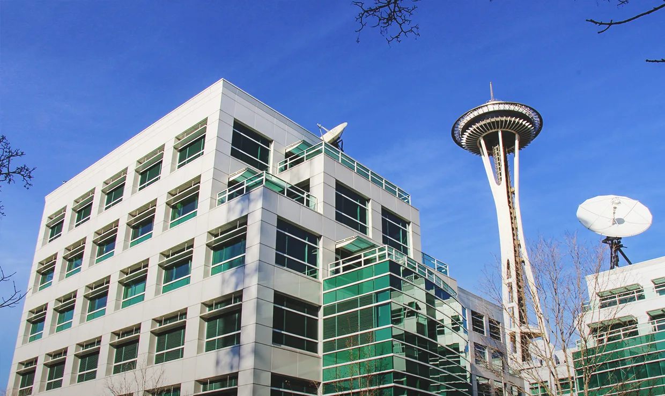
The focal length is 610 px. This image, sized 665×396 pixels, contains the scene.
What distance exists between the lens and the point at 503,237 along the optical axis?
67938mm

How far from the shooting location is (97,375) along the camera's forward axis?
101 feet

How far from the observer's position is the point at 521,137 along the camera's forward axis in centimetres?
7362

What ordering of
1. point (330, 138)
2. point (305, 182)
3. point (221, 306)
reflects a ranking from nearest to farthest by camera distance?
point (221, 306), point (305, 182), point (330, 138)

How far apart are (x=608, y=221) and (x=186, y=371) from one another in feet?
124

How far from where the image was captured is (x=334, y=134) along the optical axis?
1540 inches

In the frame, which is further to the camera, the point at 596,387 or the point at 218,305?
the point at 596,387

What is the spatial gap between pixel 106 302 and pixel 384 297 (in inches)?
651

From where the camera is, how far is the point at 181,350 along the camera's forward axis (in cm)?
2734

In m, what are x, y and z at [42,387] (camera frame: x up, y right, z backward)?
(-10.90, -16.69, -34.78)

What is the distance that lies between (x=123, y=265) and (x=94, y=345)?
15.0 ft

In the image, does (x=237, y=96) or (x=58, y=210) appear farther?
(x=58, y=210)

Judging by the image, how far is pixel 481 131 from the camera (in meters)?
73.8

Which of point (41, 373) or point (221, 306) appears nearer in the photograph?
point (221, 306)

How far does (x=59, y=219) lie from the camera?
1665 inches

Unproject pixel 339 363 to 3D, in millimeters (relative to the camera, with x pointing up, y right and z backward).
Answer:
(-7046, 286, -25859)

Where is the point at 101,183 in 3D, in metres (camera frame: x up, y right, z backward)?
(0.95, -14.90, -38.97)

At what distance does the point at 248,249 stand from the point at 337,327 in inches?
207

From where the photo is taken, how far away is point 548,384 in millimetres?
42281

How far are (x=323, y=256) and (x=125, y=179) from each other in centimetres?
1506

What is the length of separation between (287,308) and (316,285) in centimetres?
232

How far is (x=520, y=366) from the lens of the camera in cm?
2569

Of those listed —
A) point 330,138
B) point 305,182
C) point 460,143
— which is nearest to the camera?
point 305,182
